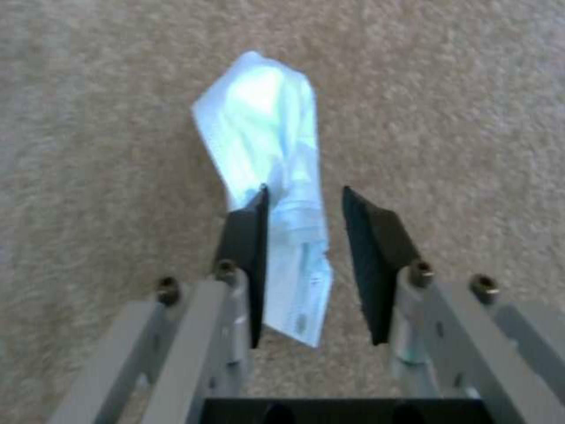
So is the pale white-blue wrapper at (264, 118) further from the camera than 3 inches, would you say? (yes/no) Yes
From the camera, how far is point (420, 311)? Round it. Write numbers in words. Three inches
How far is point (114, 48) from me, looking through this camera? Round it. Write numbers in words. Seven inches
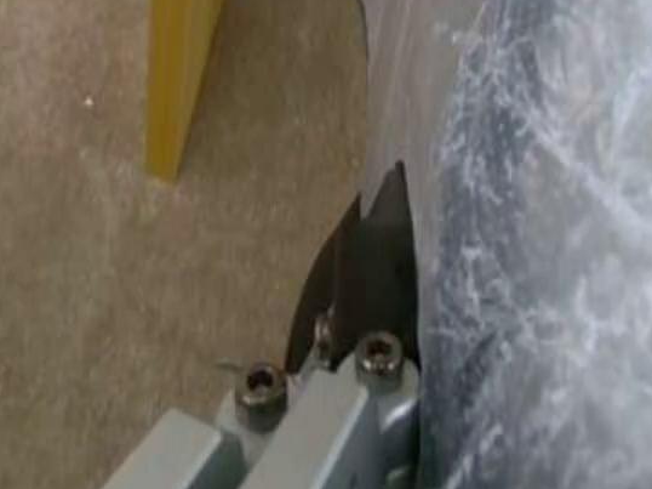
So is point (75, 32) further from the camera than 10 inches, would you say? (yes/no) Yes
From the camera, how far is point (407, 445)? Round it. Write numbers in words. Four inches
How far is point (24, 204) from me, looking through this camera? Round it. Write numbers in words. Seventeen inches
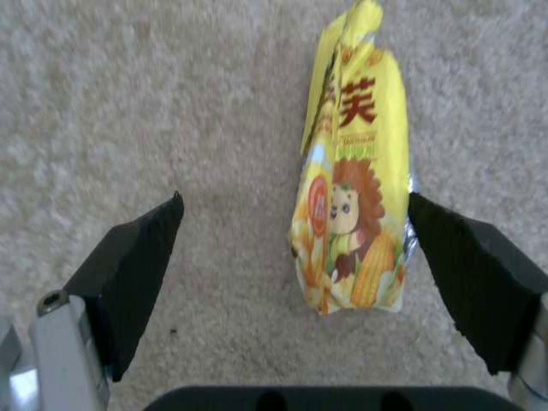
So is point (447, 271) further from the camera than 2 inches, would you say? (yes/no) Yes
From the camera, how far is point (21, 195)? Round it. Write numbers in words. Eight inches
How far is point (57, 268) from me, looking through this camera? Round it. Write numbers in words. Eight inches
